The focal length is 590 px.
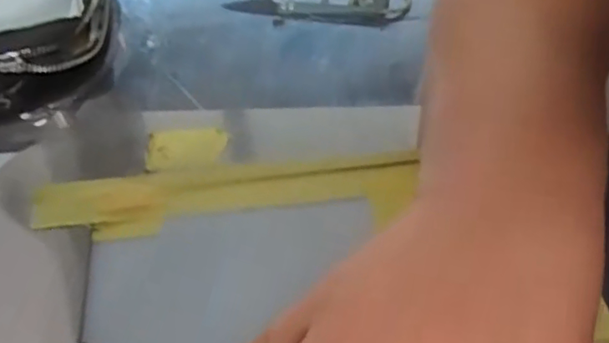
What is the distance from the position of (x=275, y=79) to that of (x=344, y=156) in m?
0.070

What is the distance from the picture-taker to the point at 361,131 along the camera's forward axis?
1.034ft

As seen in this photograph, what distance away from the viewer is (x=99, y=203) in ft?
0.957

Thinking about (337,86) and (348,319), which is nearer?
(348,319)

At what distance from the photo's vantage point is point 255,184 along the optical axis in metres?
0.297

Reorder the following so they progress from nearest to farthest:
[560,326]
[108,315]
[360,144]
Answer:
1. [560,326]
2. [108,315]
3. [360,144]

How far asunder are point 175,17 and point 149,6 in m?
0.020

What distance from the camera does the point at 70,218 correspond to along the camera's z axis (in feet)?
0.944

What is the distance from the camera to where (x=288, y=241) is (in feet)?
0.913

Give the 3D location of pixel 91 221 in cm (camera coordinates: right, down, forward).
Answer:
(-10.1, 2.4, 28.7)

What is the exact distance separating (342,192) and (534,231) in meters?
0.122

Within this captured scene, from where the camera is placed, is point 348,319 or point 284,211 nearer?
point 348,319

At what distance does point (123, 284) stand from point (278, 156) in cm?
9.6

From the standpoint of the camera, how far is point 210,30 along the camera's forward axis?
366mm

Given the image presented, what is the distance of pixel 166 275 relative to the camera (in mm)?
272

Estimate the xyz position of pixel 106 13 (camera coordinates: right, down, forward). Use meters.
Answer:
(-0.118, -0.094, 0.355)

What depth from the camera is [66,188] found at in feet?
0.976

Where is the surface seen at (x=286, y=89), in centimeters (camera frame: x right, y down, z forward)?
(-1.0, -4.7, 33.7)

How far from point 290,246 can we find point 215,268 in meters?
0.035

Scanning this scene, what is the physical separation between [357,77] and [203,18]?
108 millimetres

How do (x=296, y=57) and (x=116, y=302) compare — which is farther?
(x=296, y=57)

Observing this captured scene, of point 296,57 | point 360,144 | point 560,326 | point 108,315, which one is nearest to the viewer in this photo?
point 560,326

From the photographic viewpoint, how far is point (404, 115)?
1.057 ft
